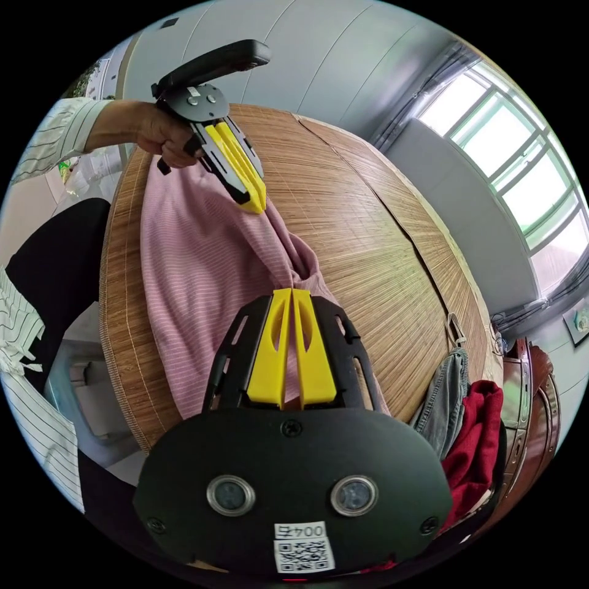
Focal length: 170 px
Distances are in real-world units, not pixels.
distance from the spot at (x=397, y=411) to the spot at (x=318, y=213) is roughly 57.2 centimetres
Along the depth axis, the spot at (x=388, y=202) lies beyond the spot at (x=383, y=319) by 28.5 centimetres.
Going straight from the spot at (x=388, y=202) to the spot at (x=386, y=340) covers 69.1 centimetres.
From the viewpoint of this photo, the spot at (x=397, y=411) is 33.1 centimetres away.
